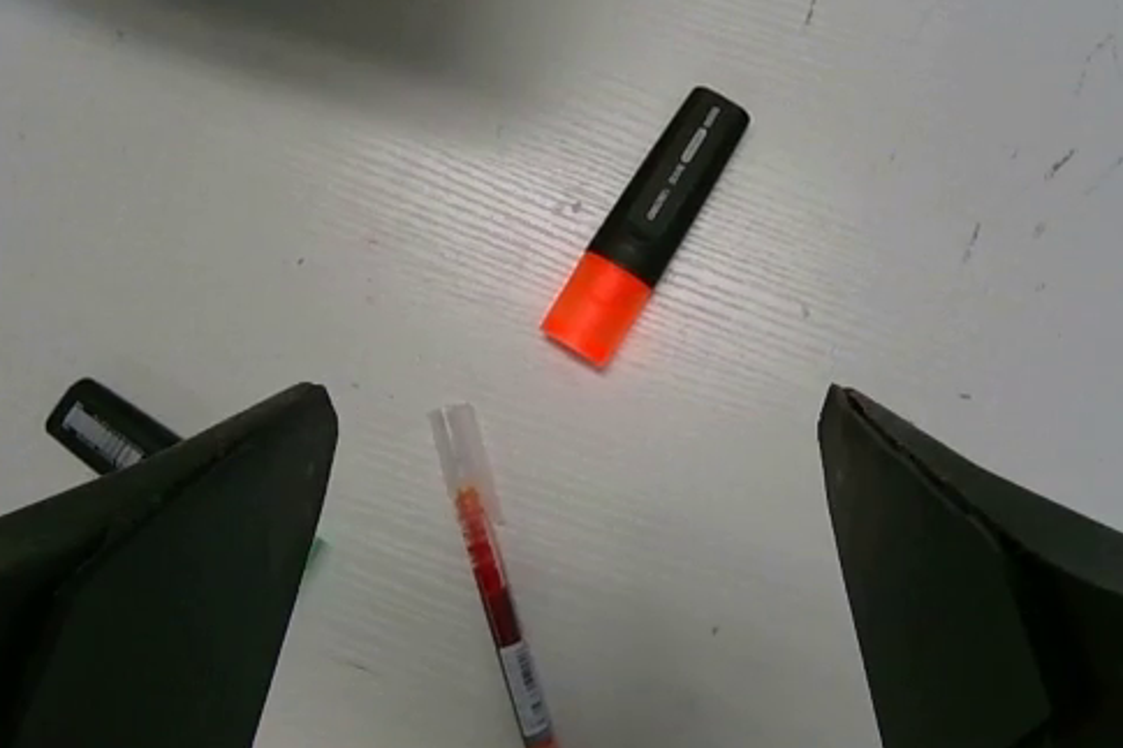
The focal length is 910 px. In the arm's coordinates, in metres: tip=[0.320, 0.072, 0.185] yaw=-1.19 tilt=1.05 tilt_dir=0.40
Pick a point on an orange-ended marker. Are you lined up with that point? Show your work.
Orange-ended marker: at (626, 258)
Where the gripper would land if it went straight down: (614, 430)
Offset right in the picture ≈ 0.004 m
Offset up in the picture ≈ 0.059 m
Picture right, in the arm's axes = (cos(yaw), sin(yaw)) = (cos(-1.19), sin(-1.19)) = (0.372, -0.928)
Picture up, in the arm's axes = (-sin(yaw), cos(yaw)) = (0.928, 0.372)
Move = offset right × picture right + offset up × picture up = 0.004 × (0.372, -0.928) + 0.059 × (0.928, 0.372) = (0.056, 0.018) m
Target = tip + move = (0.320, 0.072) + (0.056, 0.018) = (0.376, 0.090) m
Distance to move = √(0.056² + 0.018²) = 0.059 m
Lined up (within 0.02 m)? 0.059 ≥ 0.02, so no
